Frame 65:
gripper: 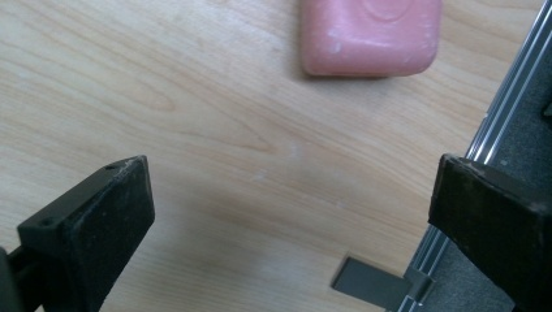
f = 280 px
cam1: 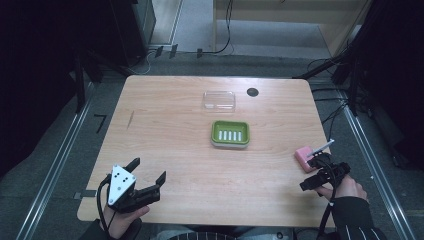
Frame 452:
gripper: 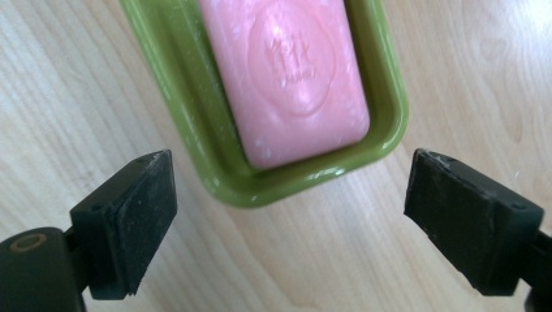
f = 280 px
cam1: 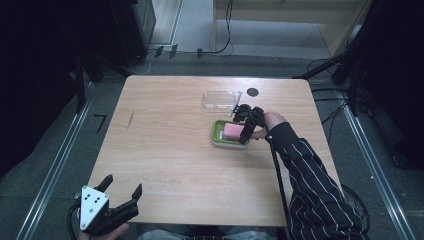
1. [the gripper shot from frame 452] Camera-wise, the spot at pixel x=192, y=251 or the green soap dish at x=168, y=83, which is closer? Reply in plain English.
The green soap dish at x=168, y=83 is nearer.
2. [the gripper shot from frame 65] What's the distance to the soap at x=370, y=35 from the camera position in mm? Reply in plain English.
Estimated at 105 mm.
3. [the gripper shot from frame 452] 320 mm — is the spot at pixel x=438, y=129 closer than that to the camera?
yes
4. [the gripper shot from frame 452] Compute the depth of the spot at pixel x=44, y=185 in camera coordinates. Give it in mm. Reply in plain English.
Somewhere near 140 mm.
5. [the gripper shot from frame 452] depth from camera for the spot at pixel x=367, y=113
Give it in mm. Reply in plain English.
Close to 112 mm.
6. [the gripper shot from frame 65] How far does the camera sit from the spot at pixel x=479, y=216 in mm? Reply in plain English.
Depth: 71 mm.
